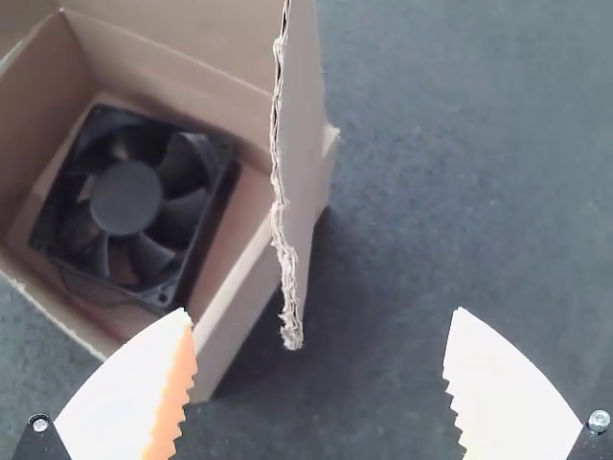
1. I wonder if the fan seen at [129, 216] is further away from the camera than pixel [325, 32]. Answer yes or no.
no
